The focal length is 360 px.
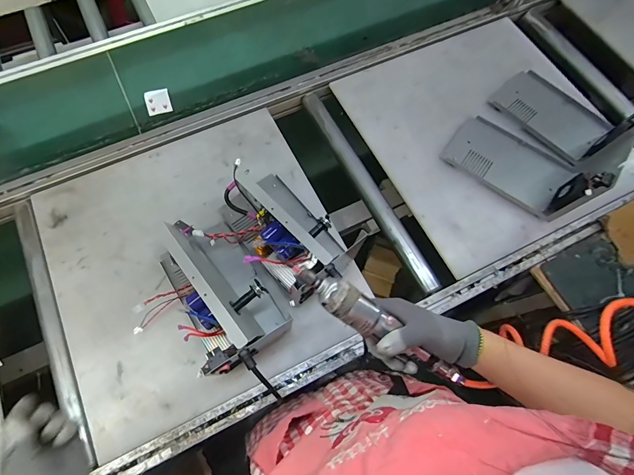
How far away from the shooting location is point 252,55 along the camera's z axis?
91.0 centimetres

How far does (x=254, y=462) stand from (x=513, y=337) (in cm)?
41.3

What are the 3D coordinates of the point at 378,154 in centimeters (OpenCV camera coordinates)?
(14.8, -20.4, 89.0)

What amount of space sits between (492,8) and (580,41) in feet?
0.998

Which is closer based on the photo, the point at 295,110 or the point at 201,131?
the point at 201,131

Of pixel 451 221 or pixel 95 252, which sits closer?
pixel 95 252

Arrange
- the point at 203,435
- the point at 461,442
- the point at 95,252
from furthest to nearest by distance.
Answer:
the point at 95,252 → the point at 203,435 → the point at 461,442

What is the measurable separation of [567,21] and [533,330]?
3.031 ft

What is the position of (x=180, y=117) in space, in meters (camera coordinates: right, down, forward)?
(-0.342, -0.299, 0.870)

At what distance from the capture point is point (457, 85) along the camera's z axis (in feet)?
3.173

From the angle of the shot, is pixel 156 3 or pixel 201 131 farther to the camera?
pixel 156 3

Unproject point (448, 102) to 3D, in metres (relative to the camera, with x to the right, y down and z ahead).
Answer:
(0.335, -0.346, 0.943)

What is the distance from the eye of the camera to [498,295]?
3.380 ft

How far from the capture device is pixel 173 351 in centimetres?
67.9

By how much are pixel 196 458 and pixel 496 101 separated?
4.415ft

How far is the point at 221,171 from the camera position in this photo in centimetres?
83.8

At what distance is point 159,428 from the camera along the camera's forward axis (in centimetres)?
62.8

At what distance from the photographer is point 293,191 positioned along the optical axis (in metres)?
0.831

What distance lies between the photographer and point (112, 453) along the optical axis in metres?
0.608

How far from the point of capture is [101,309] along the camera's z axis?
691 millimetres

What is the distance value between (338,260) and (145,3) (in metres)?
0.939

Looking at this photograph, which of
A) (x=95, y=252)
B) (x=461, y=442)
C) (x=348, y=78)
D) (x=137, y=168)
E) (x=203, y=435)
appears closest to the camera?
(x=461, y=442)

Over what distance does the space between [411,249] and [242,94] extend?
575 mm
